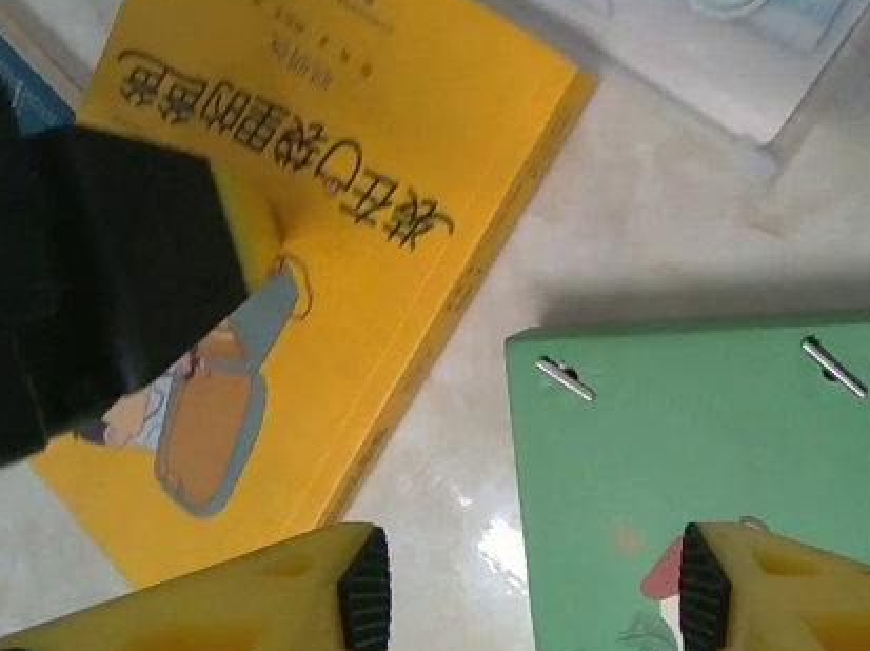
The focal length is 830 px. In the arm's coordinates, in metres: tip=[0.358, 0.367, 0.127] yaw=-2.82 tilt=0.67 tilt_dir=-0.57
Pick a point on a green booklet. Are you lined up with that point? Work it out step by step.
Green booklet: pixel (721, 454)
Spot straight below the gripper: (735, 432)
Error right in the picture ~ -0.004 m
Error up in the picture ~ -0.005 m
Picture right, in the arm's axes = (cos(yaw), sin(yaw)) = (cos(-2.82), sin(-2.82)) = (-0.949, -0.316)
Picture up, in the arm's axes = (-sin(yaw), cos(yaw)) = (0.316, -0.949)
Move = error right * picture right + error up * picture up = -0.004 * (-0.949, -0.316) + (-0.005) * (0.316, -0.949) = (0.002, 0.006) m
Goal = tip + move = (0.358, 0.367) + (0.002, 0.006) = (0.360, 0.373) m
Distance to move = sqrt(0.002**2 + 0.006**2) = 0.006 m
Lined up (within 0.02 m)? 0.006 < 0.02, so yes
